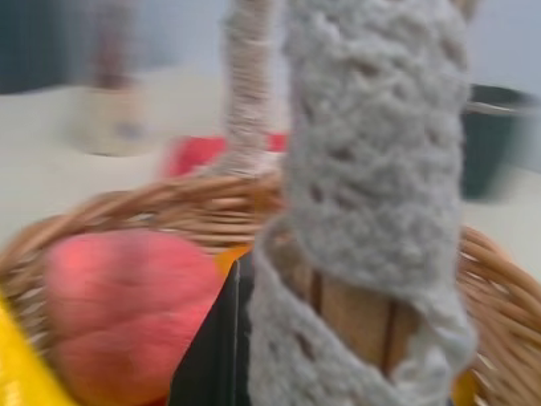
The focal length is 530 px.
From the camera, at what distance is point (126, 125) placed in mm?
557

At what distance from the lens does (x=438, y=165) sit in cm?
4.7

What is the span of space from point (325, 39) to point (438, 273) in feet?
0.077

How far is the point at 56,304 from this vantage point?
17.7 cm

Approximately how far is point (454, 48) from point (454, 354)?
2.8 cm

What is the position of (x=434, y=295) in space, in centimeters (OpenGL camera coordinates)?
(1.5, -0.8, -4.8)

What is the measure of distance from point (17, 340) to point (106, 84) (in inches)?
16.46

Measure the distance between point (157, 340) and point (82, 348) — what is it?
0.99 inches

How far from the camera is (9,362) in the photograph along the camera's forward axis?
0.470 feet

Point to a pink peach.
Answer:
(123, 307)

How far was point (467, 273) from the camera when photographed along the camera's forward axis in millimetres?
198

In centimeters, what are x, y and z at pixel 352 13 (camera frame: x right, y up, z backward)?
(0.7, 1.6, -4.6)

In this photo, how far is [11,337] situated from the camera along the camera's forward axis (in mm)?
147

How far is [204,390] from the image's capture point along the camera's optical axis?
6.5 centimetres

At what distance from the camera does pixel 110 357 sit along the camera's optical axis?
0.171 metres
